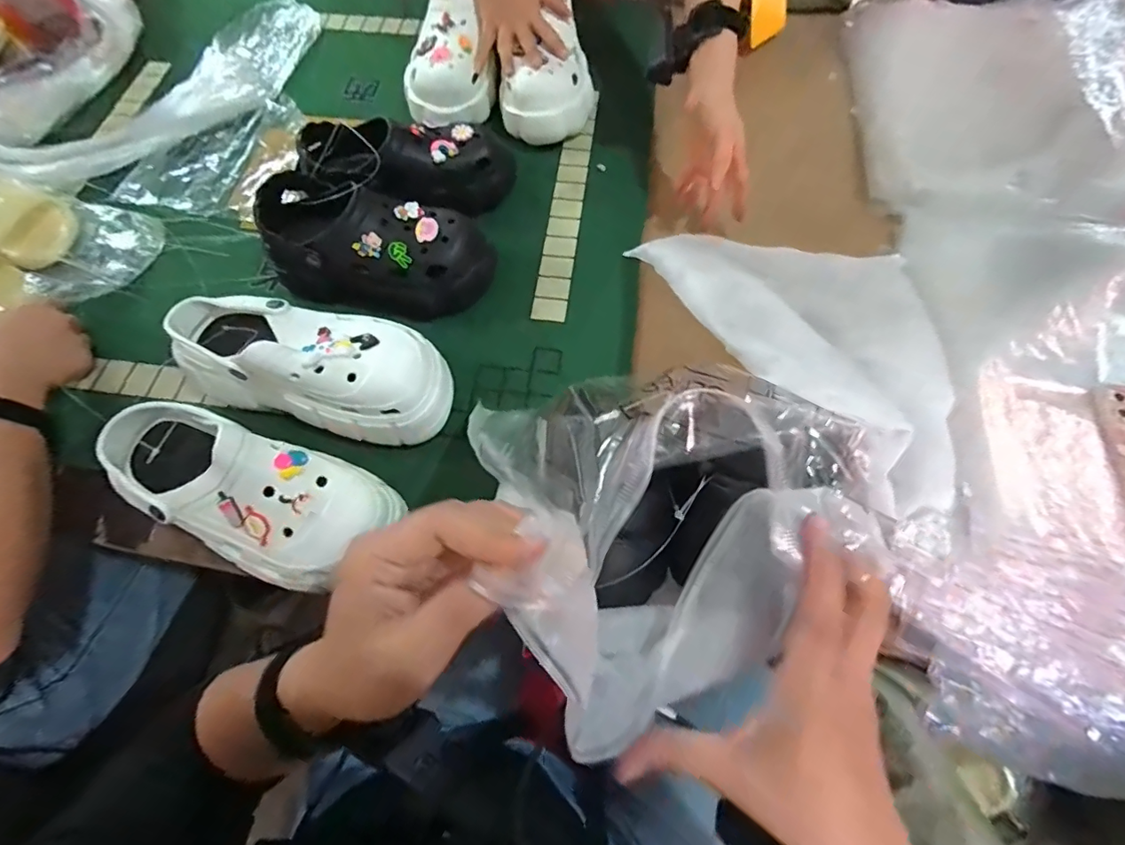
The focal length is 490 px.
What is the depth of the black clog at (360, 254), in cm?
53.9
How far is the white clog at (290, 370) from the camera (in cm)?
48.0
